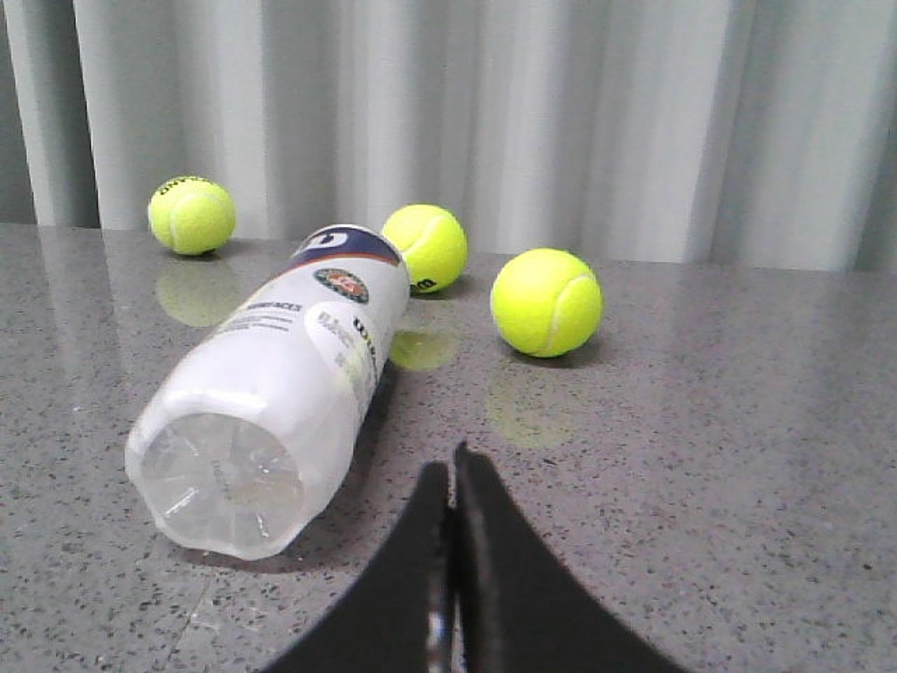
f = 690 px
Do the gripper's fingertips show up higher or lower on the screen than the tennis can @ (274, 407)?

Lower.

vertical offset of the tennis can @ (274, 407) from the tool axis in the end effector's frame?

0.035 metres down.

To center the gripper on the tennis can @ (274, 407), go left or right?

Left.

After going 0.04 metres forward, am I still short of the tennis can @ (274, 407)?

Yep.

